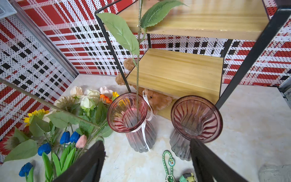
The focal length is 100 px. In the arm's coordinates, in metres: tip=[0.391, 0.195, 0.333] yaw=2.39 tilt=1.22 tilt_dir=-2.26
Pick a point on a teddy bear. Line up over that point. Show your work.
Teddy bear: pixel (157, 97)
Spot straight below the gripper: (163, 179)
Offset right in the picture ≈ 0.006 m, after correcting for the viewing angle (in raw pixels, the point is left of the landing spot)
Offset up in the picture ≈ 0.218 m
Picture right, in the arm's axes = (cos(yaw), sin(yaw)) = (cos(2.39), sin(2.39)) = (-0.731, 0.683)
Picture up, in the arm's axes = (-sin(yaw), cos(yaw)) = (-0.683, -0.731)
Move = offset right * picture right + offset up * picture up = 0.006 * (-0.731, 0.683) + 0.218 * (-0.683, -0.731) = (-0.153, -0.155) m
Goal = tip + move = (0.391, 0.195) + (-0.153, -0.155) = (0.238, 0.040) m
Length of the move = sqrt((-0.153)^2 + (-0.155)^2) = 0.218 m
Lined up already (within 0.02 m)? 0.218 >= 0.02, so no
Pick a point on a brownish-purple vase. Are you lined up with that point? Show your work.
Brownish-purple vase: pixel (196, 118)
Spot straight below the gripper: (163, 179)
Offset right in the picture ≈ 0.099 m
Offset up in the picture ≈ 0.095 m
Picture right, in the arm's axes = (cos(yaw), sin(yaw)) = (cos(2.39), sin(2.39)) = (-0.731, 0.683)
Picture up, in the arm's axes = (-sin(yaw), cos(yaw)) = (-0.683, -0.731)
Move = offset right * picture right + offset up * picture up = 0.099 * (-0.731, 0.683) + 0.095 * (-0.683, -0.731) = (-0.137, -0.002) m
Goal = tip + move = (0.391, 0.195) + (-0.137, -0.002) = (0.254, 0.193) m
Length of the move = sqrt((-0.137)^2 + (-0.002)^2) = 0.137 m
Lined up (within 0.02 m)? 0.137 >= 0.02, so no
